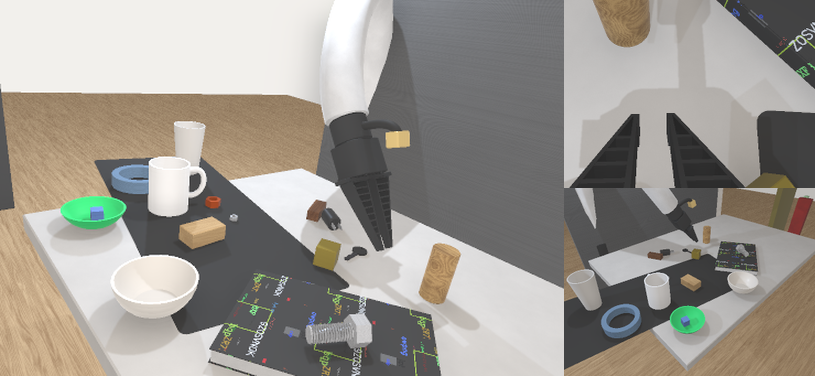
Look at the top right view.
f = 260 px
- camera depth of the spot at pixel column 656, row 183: 183mm.
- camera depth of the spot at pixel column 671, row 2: 217mm.
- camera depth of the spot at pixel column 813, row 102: 211mm.
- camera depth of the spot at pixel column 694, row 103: 199mm.
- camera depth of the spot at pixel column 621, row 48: 202mm.
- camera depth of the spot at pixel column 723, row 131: 197mm.
